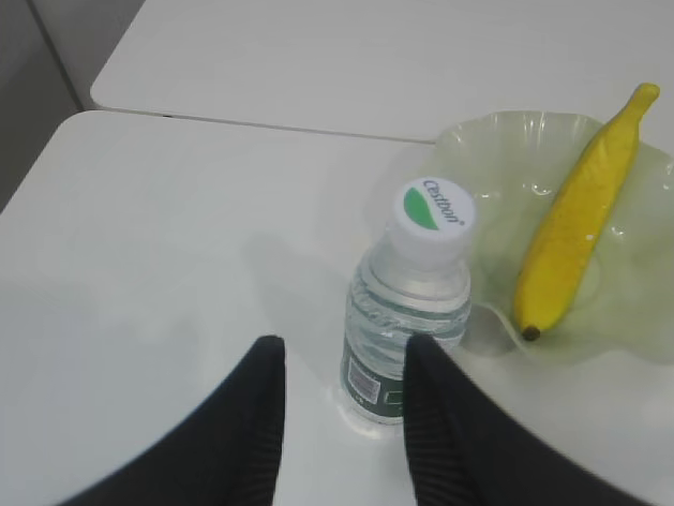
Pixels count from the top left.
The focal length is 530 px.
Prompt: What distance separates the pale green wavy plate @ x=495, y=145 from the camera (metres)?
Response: 0.421 metres

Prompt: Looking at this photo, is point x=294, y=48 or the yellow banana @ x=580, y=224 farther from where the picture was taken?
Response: point x=294, y=48

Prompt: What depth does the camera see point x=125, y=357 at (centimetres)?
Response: 34.8 centimetres

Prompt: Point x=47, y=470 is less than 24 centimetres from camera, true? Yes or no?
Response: no

